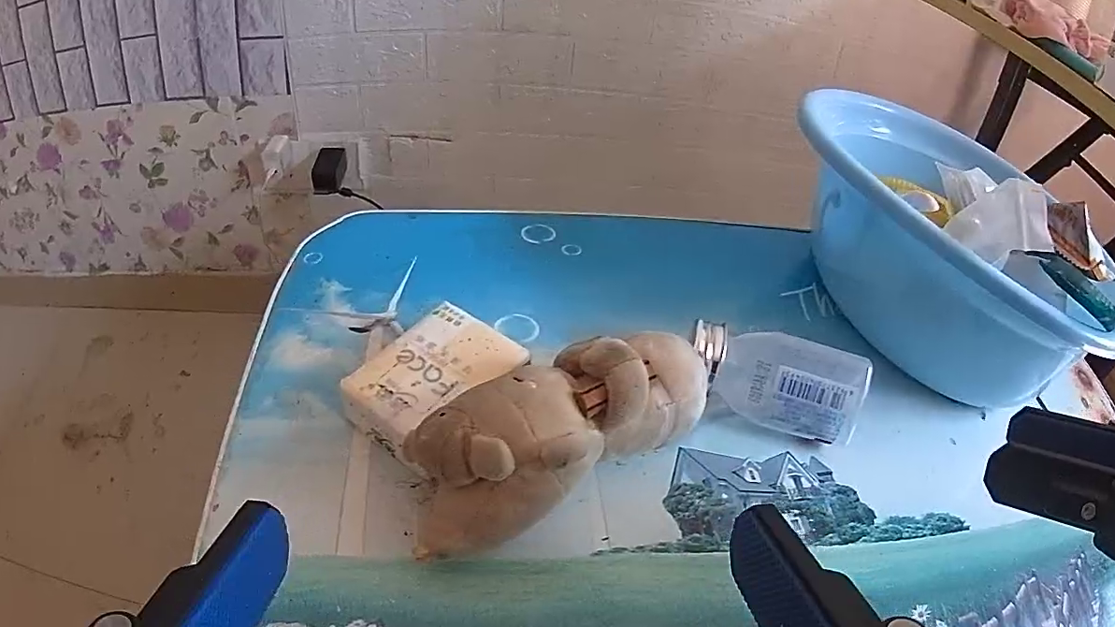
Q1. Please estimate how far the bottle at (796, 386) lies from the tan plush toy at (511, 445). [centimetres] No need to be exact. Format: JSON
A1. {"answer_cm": 13}

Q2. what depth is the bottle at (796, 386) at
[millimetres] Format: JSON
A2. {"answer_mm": 213}

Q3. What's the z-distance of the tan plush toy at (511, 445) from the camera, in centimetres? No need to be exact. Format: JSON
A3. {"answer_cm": 16}

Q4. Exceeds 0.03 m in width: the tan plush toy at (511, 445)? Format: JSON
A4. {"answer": true}

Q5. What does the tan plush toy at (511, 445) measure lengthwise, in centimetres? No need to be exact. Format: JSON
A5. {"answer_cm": 11}

